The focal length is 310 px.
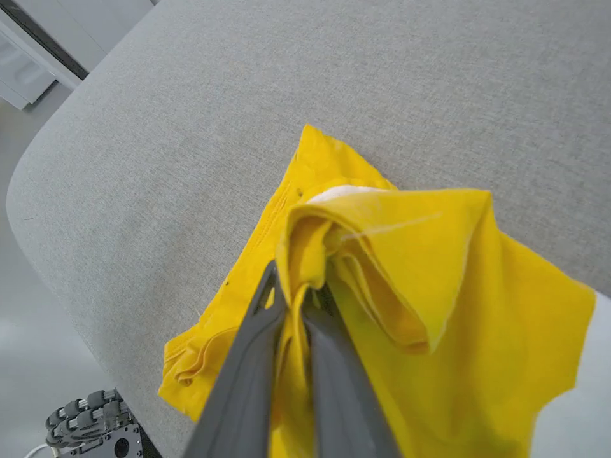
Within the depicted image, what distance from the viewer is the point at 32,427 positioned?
65.7 cm

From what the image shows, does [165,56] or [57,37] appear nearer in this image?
[165,56]

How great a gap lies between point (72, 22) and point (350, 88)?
3.129ft

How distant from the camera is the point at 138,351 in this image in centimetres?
23.4

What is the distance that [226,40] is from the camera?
338 millimetres

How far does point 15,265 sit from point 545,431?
126.3cm

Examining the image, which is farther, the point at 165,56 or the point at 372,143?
the point at 165,56

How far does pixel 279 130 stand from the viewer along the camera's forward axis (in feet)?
0.821

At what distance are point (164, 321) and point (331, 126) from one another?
0.629 ft

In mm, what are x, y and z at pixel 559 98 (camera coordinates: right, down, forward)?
(165, -85, 203)

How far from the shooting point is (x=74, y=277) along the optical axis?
0.286 metres

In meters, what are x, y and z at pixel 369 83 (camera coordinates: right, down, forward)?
(0.051, -0.115, 0.249)

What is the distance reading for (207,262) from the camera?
0.227 meters

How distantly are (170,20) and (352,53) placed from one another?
0.952 ft

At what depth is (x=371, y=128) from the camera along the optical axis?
0.748 feet

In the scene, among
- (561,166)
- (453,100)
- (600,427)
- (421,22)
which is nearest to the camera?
(600,427)

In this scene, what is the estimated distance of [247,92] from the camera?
0.927ft

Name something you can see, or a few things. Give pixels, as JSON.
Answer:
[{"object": "garment", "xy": [429, 267]}]
